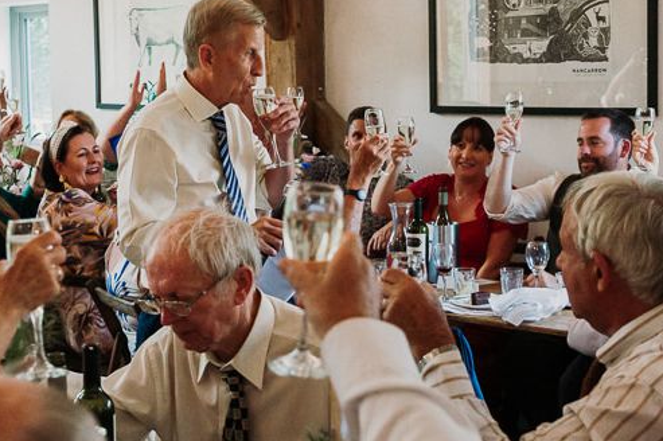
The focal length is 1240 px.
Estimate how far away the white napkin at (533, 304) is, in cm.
427.5
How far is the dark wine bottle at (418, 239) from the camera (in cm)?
469.9
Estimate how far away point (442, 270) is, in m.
4.95
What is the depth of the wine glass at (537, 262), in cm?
457.4
